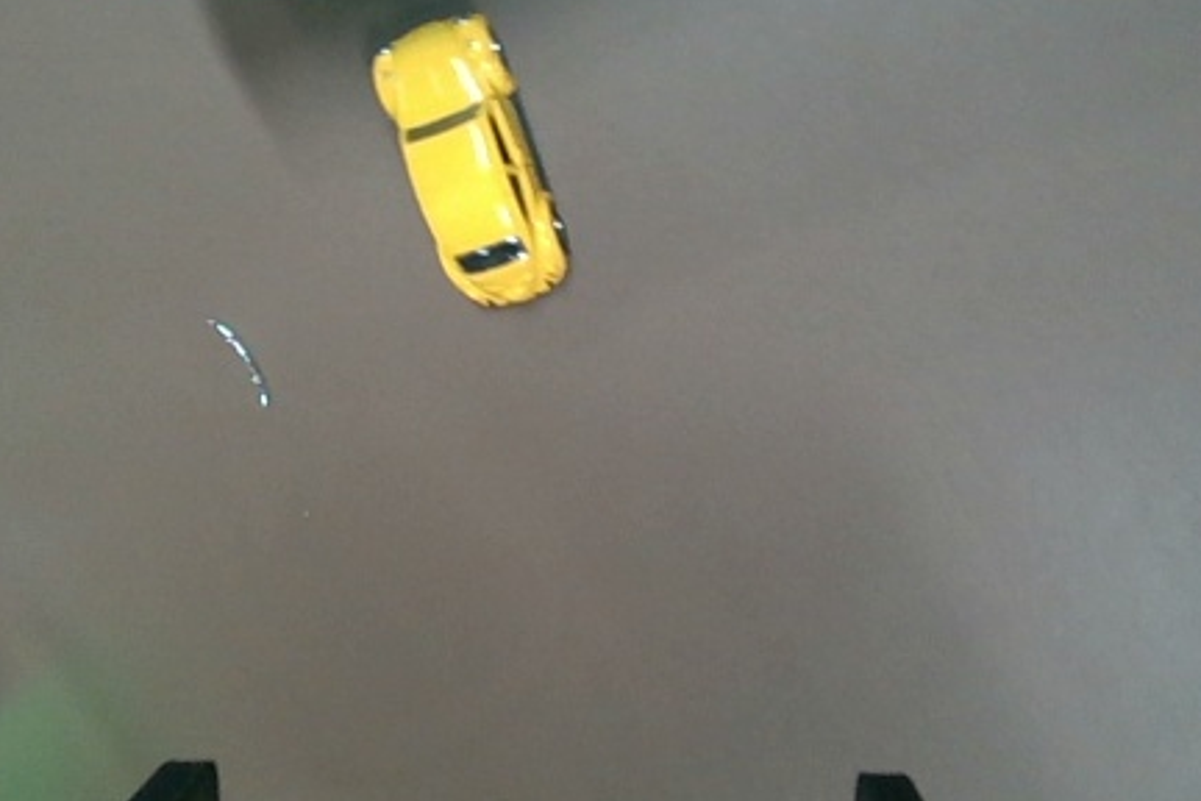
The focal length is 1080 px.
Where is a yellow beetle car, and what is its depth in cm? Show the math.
Location: (446, 84)
Edges: (423, 26), (525, 299)
Apparent span = √((525 - 423)² + (299 - 26)²) = 291 px
True span ≈ 10.5 cm
Distance from the camera = focal length × true span / apparent span = 1080 × 10.5 / 291 = 39.0 cm
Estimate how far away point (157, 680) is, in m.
0.504
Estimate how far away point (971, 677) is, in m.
0.445
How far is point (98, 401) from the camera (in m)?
0.468
